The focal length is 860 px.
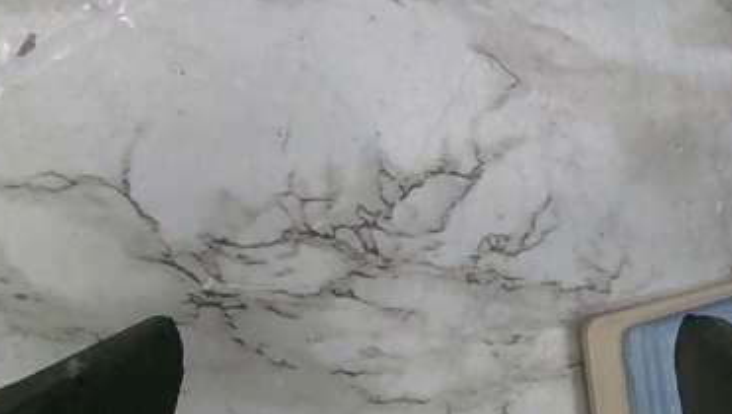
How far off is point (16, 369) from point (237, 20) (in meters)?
0.103

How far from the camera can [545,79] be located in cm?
24.7

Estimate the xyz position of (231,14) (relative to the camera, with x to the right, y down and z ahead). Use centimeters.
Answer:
(-3.4, -5.0, 22.7)

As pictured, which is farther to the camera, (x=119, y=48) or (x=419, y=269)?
(x=419, y=269)

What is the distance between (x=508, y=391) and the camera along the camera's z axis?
0.820ft

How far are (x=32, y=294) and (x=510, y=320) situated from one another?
0.419ft

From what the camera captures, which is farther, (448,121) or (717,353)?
(448,121)

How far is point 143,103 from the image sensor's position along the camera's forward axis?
0.224 meters

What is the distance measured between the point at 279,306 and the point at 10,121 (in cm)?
8.0

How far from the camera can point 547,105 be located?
248 millimetres

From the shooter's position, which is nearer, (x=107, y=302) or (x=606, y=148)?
(x=107, y=302)

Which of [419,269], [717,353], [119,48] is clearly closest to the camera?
[717,353]

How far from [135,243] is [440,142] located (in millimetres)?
85

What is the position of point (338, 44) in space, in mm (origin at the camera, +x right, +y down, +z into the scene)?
(-7, -44, 234)

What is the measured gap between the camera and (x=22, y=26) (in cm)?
21.7

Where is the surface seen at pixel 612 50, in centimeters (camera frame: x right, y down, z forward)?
(7.4, -4.7, 25.1)

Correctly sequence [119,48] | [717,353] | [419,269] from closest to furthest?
1. [717,353]
2. [119,48]
3. [419,269]

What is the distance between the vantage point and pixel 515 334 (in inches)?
9.82

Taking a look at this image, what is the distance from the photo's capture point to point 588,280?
0.254 metres

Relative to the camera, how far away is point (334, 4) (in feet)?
0.764

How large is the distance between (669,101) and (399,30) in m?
0.088

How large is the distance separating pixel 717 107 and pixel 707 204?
0.101 feet

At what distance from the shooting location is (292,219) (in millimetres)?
234
